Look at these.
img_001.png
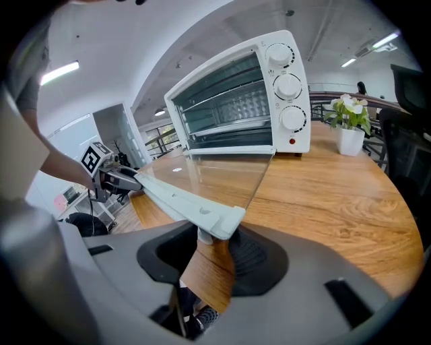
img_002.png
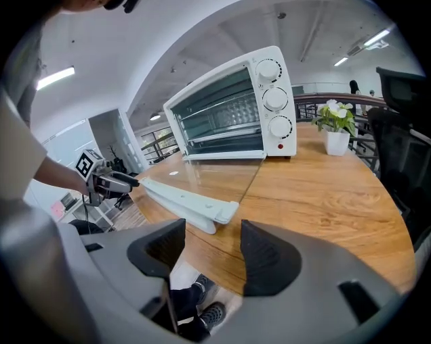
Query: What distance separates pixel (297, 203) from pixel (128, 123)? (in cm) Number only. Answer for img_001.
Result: 365.8
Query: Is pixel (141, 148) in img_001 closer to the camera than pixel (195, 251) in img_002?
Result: no
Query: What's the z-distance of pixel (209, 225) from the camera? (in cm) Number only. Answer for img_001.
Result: 8.3
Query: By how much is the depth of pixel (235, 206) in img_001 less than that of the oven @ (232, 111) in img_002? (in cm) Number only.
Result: 31.7
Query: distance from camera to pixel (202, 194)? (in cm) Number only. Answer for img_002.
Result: 22.7
